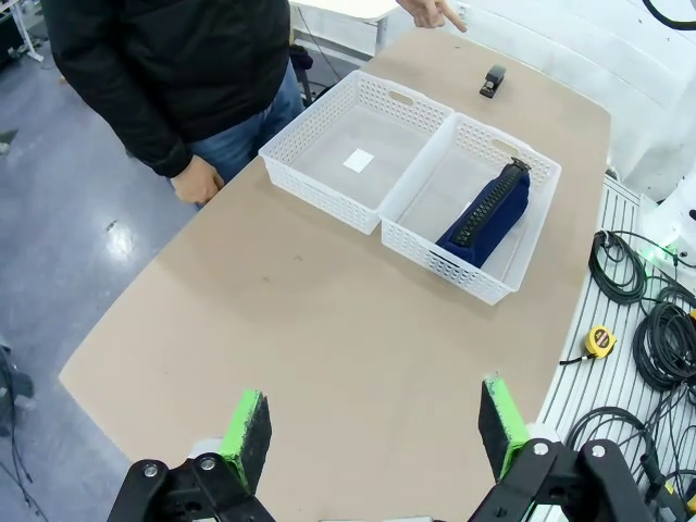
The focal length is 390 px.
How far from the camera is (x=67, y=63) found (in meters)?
0.420

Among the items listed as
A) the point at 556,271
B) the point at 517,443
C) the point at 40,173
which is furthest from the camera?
the point at 40,173

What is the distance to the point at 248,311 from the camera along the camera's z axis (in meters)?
0.527

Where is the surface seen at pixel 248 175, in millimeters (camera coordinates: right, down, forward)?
(-167, -153, 646)

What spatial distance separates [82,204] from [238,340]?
68.98 inches

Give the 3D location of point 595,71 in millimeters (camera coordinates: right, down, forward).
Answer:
(1188, -925, 1444)

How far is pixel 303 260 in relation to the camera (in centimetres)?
56.9

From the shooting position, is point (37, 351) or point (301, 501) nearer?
point (301, 501)

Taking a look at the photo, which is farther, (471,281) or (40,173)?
(40,173)

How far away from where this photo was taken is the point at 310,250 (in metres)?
0.578

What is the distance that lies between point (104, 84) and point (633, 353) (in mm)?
1086

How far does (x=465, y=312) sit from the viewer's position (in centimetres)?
53.8

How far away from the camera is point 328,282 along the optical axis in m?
0.554

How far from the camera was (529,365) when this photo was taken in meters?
0.501

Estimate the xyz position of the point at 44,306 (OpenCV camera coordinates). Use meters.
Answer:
(-1.386, 0.187, 1.420)

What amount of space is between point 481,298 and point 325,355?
0.234 metres

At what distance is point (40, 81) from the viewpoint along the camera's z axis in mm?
2342

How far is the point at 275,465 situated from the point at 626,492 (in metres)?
0.432

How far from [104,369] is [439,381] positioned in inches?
18.29

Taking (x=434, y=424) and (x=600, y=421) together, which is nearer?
(x=434, y=424)

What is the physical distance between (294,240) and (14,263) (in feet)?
6.170

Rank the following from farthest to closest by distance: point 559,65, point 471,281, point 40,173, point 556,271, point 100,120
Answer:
point 100,120
point 40,173
point 559,65
point 556,271
point 471,281

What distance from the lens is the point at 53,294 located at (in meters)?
1.450
